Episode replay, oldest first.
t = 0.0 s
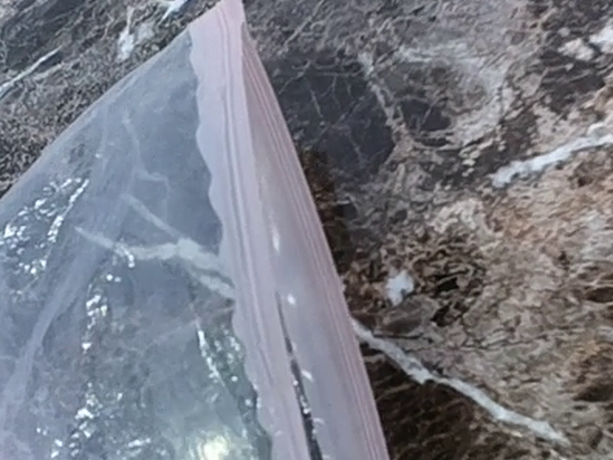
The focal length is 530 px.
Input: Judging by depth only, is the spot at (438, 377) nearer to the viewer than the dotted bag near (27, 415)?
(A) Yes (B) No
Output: (A)
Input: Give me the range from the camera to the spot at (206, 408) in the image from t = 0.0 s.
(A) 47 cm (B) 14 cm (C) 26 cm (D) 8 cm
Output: (B)
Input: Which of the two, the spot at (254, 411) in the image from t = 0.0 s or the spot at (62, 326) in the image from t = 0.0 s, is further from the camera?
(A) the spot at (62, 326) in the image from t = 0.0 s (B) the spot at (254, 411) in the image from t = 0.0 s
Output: (A)
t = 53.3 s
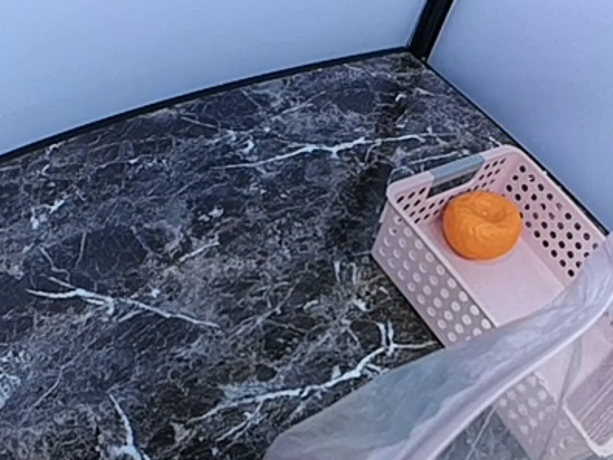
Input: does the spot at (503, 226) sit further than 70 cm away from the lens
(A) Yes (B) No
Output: (B)
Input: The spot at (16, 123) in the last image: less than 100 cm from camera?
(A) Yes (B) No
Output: (A)
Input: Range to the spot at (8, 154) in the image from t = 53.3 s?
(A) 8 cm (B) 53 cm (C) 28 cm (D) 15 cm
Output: (B)
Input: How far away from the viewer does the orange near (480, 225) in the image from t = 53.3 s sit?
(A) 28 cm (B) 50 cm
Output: (B)
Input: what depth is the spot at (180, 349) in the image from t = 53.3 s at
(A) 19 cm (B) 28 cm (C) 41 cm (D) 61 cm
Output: (C)
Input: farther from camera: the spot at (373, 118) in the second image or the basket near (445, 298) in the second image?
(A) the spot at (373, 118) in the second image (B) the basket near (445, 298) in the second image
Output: (A)
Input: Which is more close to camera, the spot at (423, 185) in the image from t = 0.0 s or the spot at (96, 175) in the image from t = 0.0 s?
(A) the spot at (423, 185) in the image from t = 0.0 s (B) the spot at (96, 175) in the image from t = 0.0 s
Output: (A)
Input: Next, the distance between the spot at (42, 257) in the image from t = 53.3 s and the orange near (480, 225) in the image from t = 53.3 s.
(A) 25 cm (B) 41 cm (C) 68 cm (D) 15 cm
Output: (B)
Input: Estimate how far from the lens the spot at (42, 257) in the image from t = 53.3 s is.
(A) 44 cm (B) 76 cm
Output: (A)
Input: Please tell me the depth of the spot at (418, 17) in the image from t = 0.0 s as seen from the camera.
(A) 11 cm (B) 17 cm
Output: (B)
